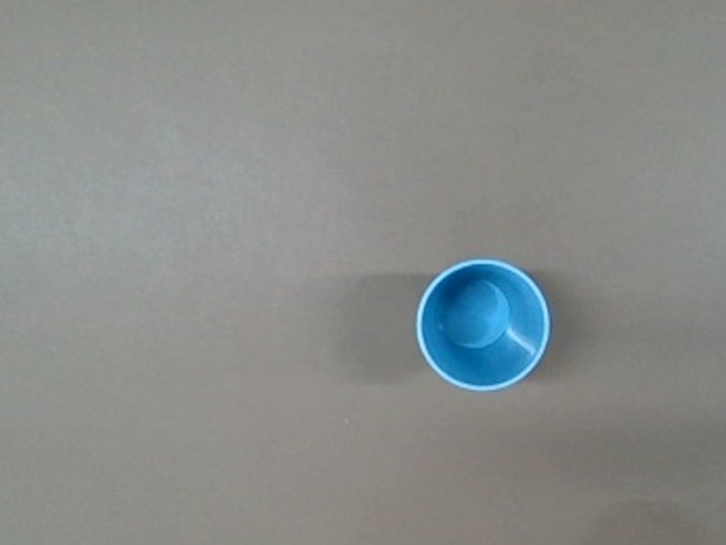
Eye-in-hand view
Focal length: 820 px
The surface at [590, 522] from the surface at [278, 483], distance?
247 mm.
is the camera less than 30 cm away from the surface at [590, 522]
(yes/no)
No.
